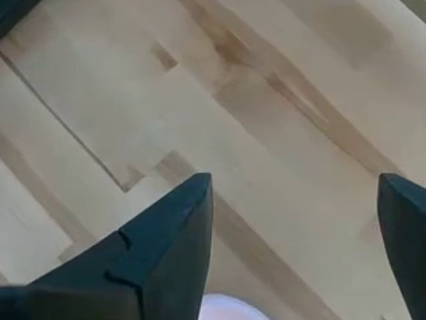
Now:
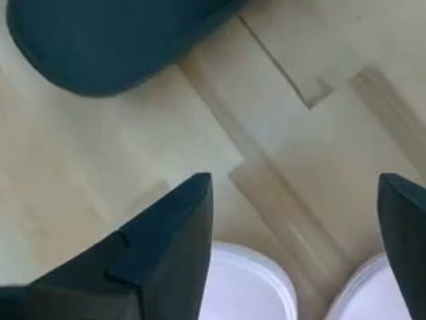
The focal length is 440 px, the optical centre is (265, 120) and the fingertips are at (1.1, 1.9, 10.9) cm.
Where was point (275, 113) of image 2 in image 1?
[95, 197]
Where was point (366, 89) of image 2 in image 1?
[169, 172]
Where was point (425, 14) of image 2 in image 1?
[209, 110]
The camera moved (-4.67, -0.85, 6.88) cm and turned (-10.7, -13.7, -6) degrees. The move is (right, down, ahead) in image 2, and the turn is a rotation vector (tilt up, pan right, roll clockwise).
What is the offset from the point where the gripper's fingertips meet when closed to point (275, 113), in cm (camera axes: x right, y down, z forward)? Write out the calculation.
Same point in image 1: (95, 197)
Lens distortion: small
Corrected for the turn = (95, 197) rotated by (10.7, 13.7, 6) degrees = (207, 100)
Shift in x = 207 - 275 = -68 px
Pixels from centre = 207 - 265 = -58 px
Depth = (focal length · move right - pixels from centre · move ahead) / shift = (440 · (-4.67) - (-58) · 6.88) / (-68) = (-2054.8 - (-399.04)) / (-68) = -1655.76 / (-68) = 24.3 cm
Right of the camera = (x - centre x) · depth / focal length = (275 - 265) · 24.3 / 440 = 0.6 cm
Down from the camera = (y - centre y) · depth / focal length = (113 - 120) · 24.3 / 440 = -0.4 cm
Offset = (right, down, depth) - fingertips = (0.6, -0.4, 24.3) - (1.1, 1.9, 10.9) = (-0.5, -2.3, 13.4) cm
Between the fingers? no
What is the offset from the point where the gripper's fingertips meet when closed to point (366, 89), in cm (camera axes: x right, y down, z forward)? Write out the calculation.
Same point in image 1: (169, 172)
Lens distortion: small
Corrected for the turn = (169, 172) rotated by (10.7, 13.7, 6) degrees = (275, 84)
Shift in x = 275 - 366 = -91 px
Pixels from centre = 275 - 265 = 10 px
Depth = (focal length · move right - pixels from centre · move ahead) / shift = (440 · (-4.67) - 10 · 6.88) / (-91) = (-2054.8 - 68.8) / (-91) = -2123.6 / (-91) = 23.3 cm
Right of the camera = (x - centre x) · depth / focal length = (366 - 265) · 23.3 / 440 = 5.3 cm
Down from the camera = (y - centre y) · depth / focal length = (89 - 120) · 23.3 / 440 = -1.6 cm
Offset = (right, down, depth) - fingertips = (5.3, -1.6, 23.3) - (1.1, 1.9, 10.9) = (4.2, -3.5, 12.4) cm
Between the fingers? no
